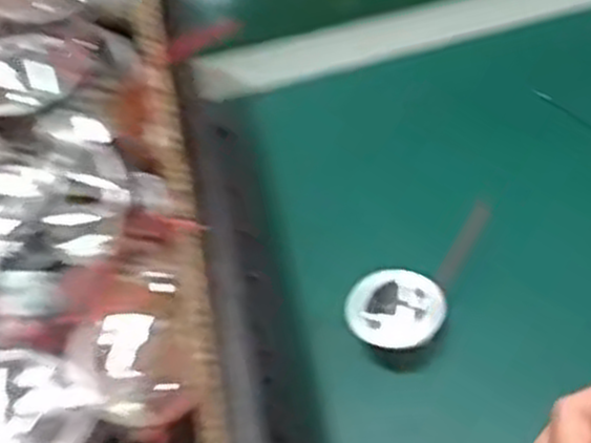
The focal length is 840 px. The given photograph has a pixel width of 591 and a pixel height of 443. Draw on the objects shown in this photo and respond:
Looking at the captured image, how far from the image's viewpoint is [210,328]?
31.0 centimetres

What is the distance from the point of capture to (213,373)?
303mm

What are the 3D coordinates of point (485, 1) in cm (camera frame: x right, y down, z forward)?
(14.3, -16.7, 61.3)

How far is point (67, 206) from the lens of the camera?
12.99 inches

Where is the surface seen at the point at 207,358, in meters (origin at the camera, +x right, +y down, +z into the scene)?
(-0.028, 0.046, 0.305)

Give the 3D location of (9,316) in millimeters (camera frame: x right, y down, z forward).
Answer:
(-97, 32, 329)

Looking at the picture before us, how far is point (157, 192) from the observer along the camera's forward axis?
33.0 centimetres

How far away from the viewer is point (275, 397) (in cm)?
43.6

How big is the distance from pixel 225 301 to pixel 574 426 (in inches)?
5.73

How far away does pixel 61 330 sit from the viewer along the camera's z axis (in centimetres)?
33.1

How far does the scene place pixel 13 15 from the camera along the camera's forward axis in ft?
1.299

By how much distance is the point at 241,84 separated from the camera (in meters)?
0.600

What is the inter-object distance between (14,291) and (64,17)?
13.4cm

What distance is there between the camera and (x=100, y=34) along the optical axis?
0.402 m
